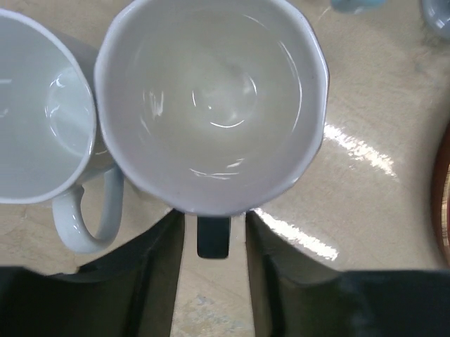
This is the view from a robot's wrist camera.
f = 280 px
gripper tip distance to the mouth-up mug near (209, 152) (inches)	2
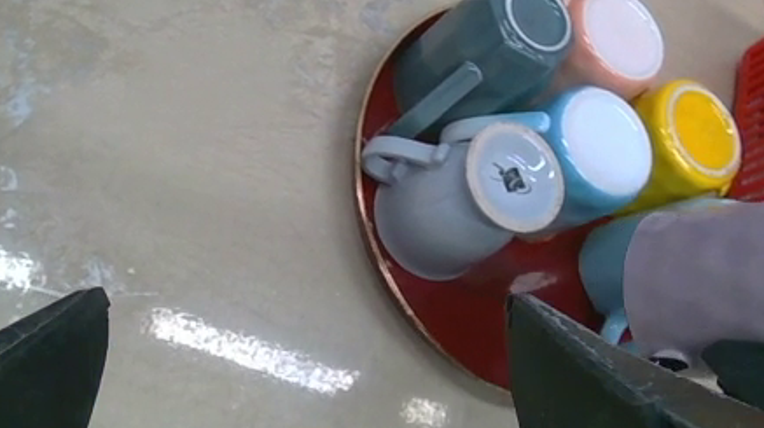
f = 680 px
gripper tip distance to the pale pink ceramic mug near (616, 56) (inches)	15
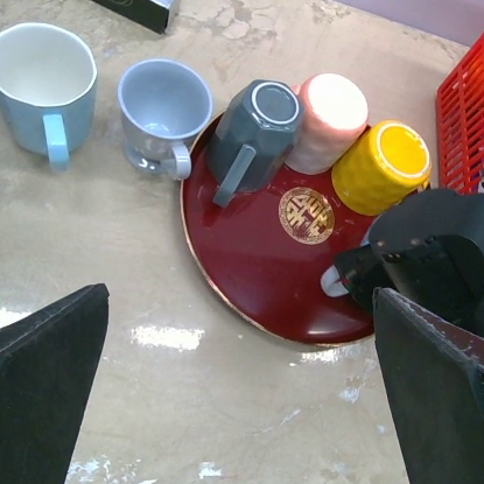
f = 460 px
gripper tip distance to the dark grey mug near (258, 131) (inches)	11
